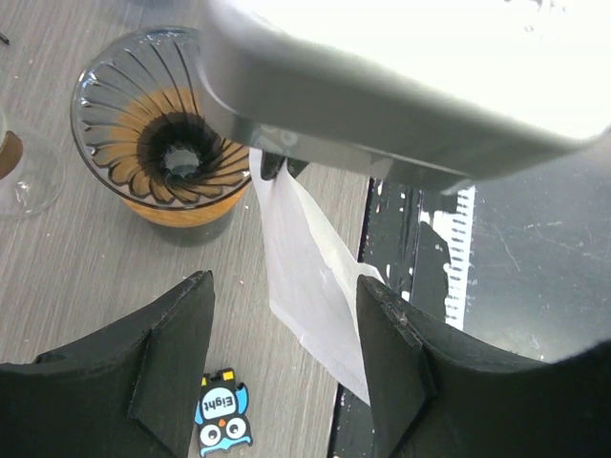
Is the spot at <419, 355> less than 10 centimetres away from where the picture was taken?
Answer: Yes
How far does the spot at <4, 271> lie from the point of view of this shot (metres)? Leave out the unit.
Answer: 0.36
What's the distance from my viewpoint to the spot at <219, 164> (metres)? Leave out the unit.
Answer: 0.27
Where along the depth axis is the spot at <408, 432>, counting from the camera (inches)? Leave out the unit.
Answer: 3
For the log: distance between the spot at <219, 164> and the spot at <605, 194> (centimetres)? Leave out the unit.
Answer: 53
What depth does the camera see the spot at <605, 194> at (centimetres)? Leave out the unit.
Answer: 55
